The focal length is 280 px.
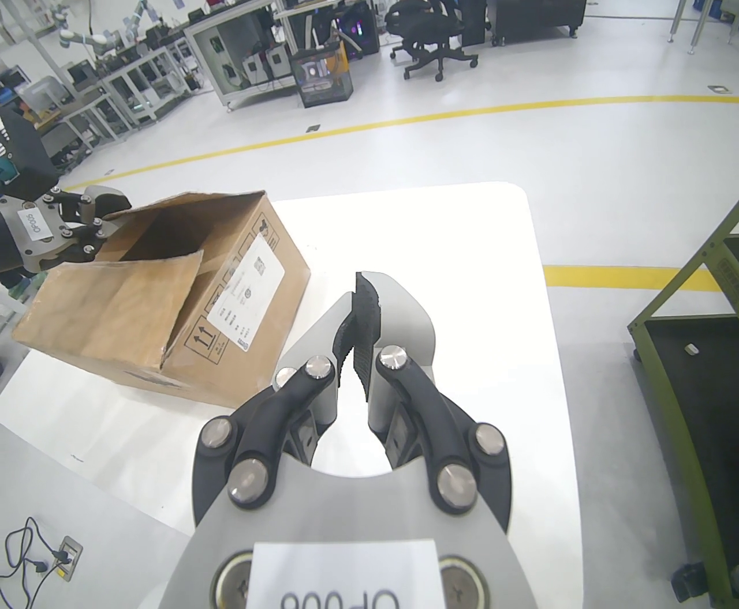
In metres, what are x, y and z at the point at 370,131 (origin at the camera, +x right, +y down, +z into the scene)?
(0.084, -1.232, 2.063)

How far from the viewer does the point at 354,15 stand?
2953mm

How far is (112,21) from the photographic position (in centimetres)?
340.8

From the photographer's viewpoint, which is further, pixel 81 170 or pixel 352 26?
pixel 81 170

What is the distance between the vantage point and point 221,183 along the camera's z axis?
2169 millimetres

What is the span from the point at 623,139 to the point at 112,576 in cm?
289.4

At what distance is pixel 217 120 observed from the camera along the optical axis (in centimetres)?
313.3

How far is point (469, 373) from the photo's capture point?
31.9 cm

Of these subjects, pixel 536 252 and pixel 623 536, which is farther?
pixel 623 536

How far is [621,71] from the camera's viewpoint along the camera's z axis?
70.20 inches

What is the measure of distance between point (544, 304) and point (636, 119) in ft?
6.678

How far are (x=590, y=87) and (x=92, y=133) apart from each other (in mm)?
6288

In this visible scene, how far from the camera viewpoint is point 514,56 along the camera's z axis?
7.519 ft

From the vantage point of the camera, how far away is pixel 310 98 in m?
2.609

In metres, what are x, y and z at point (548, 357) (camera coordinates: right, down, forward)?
(0.215, 0.072, 0.305)

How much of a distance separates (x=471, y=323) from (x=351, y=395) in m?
0.178

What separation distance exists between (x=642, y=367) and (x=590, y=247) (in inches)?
19.53

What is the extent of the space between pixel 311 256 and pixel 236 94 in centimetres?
362.9

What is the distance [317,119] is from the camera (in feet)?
8.000

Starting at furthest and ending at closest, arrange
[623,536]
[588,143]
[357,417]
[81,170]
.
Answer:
[81,170] > [588,143] > [623,536] > [357,417]

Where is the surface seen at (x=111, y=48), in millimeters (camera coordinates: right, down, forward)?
(-3357, -3336, 3336)

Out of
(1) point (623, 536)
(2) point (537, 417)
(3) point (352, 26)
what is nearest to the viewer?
(2) point (537, 417)

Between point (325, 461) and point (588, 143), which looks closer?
point (325, 461)
